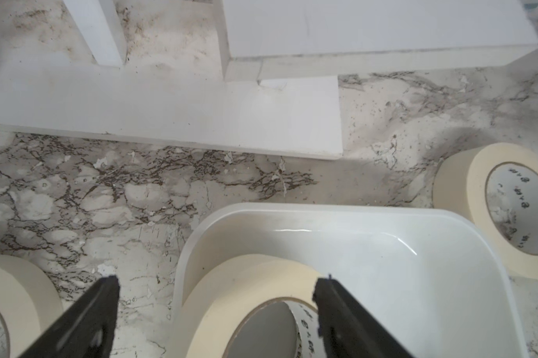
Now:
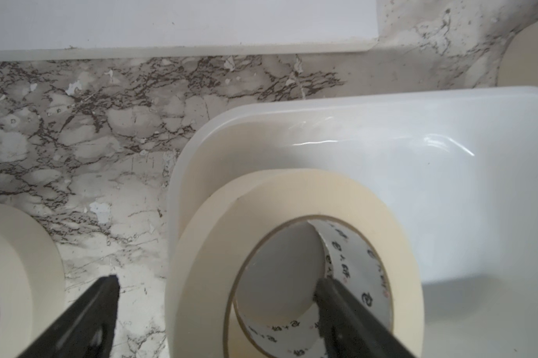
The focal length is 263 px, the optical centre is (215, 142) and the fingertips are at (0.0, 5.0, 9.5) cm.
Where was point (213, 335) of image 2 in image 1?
out of view
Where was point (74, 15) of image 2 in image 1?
[112, 108]
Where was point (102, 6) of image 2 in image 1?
[135, 104]
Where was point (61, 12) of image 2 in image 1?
[102, 105]
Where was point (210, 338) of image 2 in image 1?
out of view
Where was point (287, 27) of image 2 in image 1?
[275, 137]
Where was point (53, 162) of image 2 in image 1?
[72, 224]
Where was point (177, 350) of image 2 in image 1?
out of view
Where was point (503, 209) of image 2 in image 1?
[442, 304]
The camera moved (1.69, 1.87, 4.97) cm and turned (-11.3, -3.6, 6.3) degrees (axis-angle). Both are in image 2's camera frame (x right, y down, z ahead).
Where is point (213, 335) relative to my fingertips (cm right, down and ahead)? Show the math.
Same point in image 1: out of view, so can't triangulate
Depth by eye ≈ 9.3 cm
Right of the camera ≈ -0.1 cm
Down from the camera ≈ 6.4 cm
From the fingertips = (right, down, depth) - fingertips = (-0.1, 6.4, 9.3) - (0.0, 5.0, 9.5) = (-0.1, 1.4, -0.2) cm
Between the fingers? maybe
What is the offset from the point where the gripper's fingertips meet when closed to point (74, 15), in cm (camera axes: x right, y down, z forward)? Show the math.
Same point in image 1: (112, 108)
Lens distortion: small, but non-square pixels can throw off triangulation
Depth by eye ≈ 18.9 cm
Right of the camera ≈ -10.2 cm
Down from the camera ≈ -8.5 cm
From the fingertips = (right, down, depth) - fingertips = (-10.2, -8.5, 18.9) - (0.0, 5.0, 9.5) = (-10.2, -13.5, 9.4) cm
Between the fingers? no
